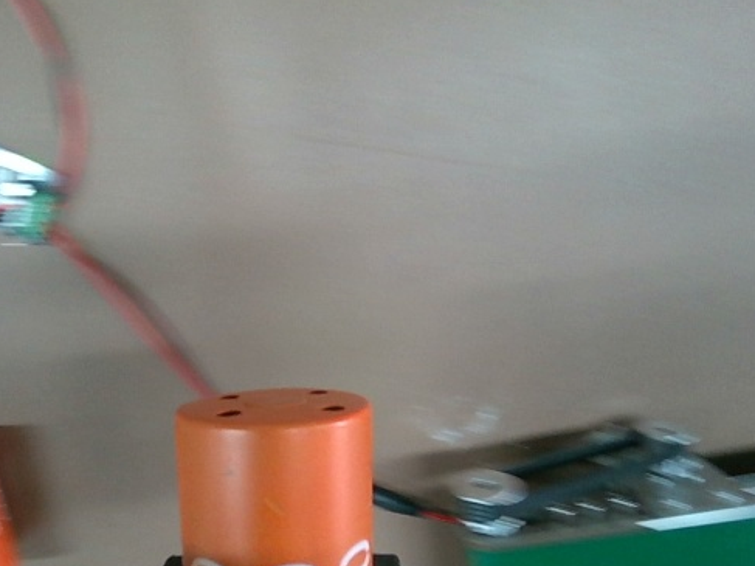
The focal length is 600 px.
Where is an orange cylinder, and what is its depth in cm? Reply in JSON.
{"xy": [273, 461], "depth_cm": 11.6}
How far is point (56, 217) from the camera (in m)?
0.291
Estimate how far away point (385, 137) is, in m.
0.285
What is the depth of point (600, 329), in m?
0.316
